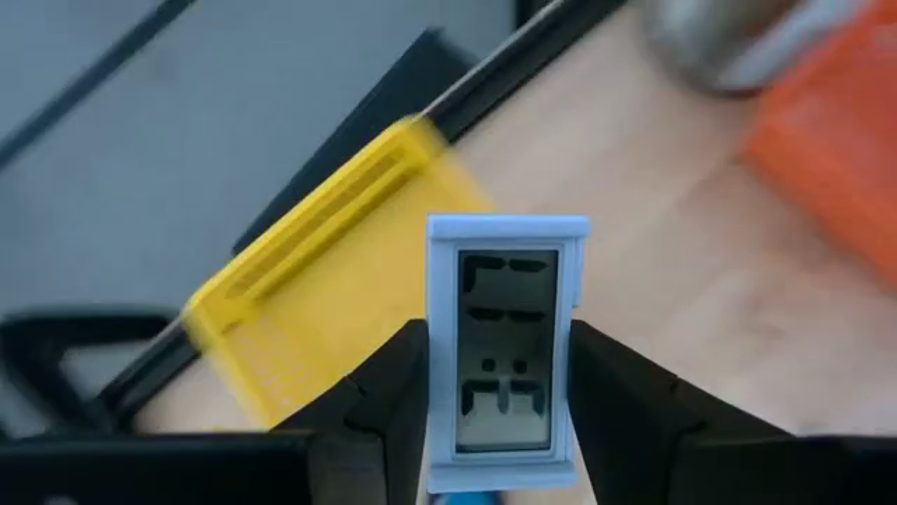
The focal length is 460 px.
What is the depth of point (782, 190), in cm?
25.1
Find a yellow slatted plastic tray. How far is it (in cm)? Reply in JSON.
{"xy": [303, 306], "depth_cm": 27.9}
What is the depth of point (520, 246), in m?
0.10
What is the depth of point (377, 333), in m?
0.27
